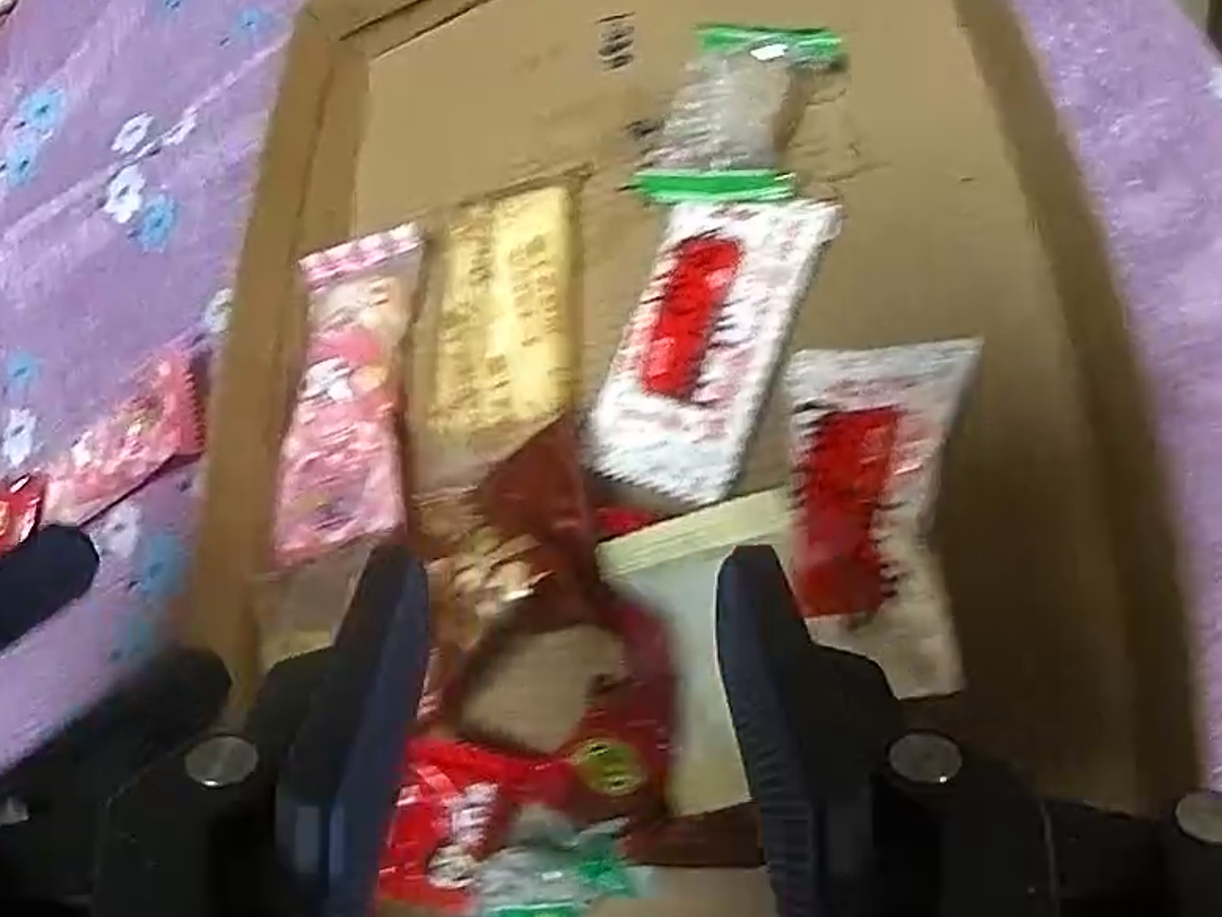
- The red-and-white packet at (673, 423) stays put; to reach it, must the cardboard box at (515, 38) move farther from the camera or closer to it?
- Closer.
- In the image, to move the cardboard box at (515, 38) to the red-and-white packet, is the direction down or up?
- Down.
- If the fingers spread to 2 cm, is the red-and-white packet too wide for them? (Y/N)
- Y.
